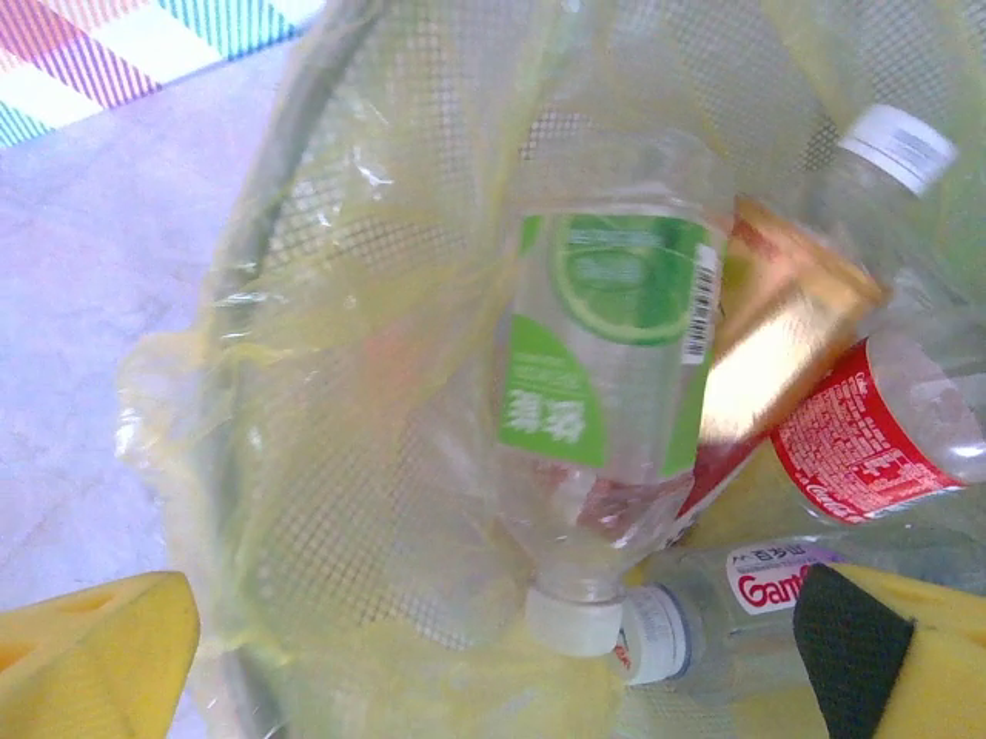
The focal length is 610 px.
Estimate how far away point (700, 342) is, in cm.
18.3
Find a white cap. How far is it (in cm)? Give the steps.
Pixel: (576, 630)
Opposite edges: (526, 617), (618, 632)
Apparent size = sqrt((618 - 526)^2 + (632 - 617)^2) = 93 px
Actual size ≈ 3.0 cm
Distance = focal length * actual size / apparent size = 610 * 3.0 / 93 = 19.7 cm
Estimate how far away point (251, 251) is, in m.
0.138
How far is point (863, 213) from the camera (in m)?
0.207
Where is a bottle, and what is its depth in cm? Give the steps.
Pixel: (624, 214)
Opposite edges: (587, 654), (630, 136)
Apparent size = sqrt((630 - 587)^2 + (654 - 136)^2) = 520 px
Actual size ≈ 16.4 cm
Distance = focal length * actual size / apparent size = 610 * 16.4 / 520 = 19.2 cm
